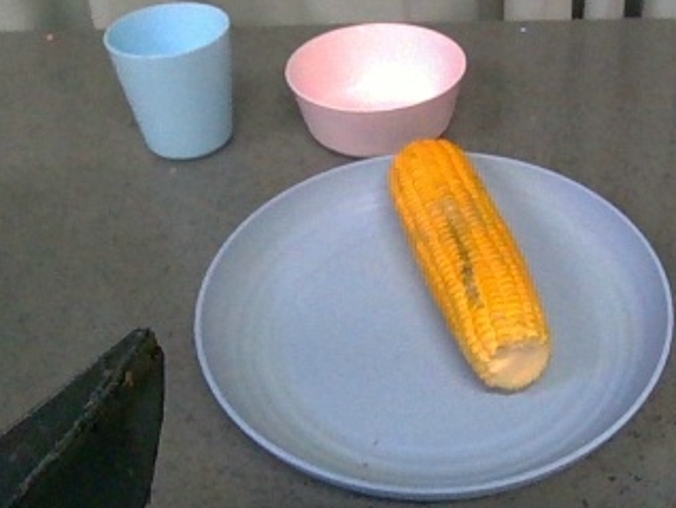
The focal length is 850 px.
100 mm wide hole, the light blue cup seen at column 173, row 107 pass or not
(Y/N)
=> Y
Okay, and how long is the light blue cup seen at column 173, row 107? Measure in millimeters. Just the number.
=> 100
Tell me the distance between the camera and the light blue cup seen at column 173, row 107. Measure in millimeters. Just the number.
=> 517
